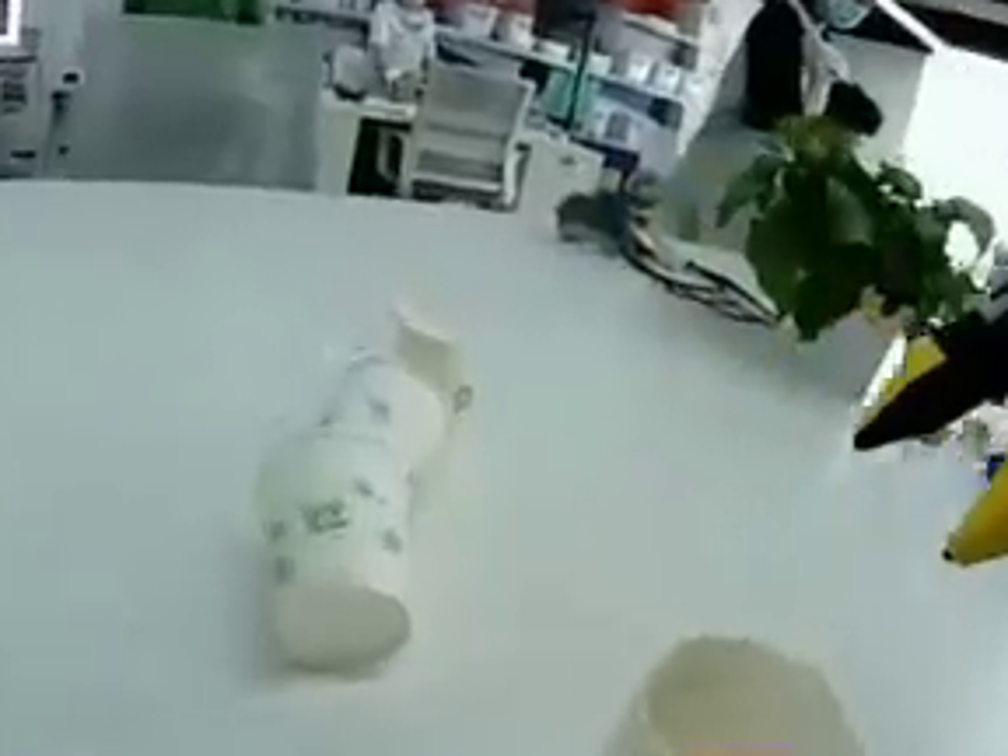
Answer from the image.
Which of the two gets the smaller horizontal pixel coordinate, the potted plant or the paper cup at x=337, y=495?
the paper cup

Would the paper cup lead if the potted plant and the paper cup got reeled in toward the camera together?
yes

With pixel x growing to the right, is the x of the paper cup minus the x of the potted plant negative or positive?
negative

Suppose a laser rangefinder on the camera measures both. Which reflection returns later, the paper cup or the potted plant?
the potted plant

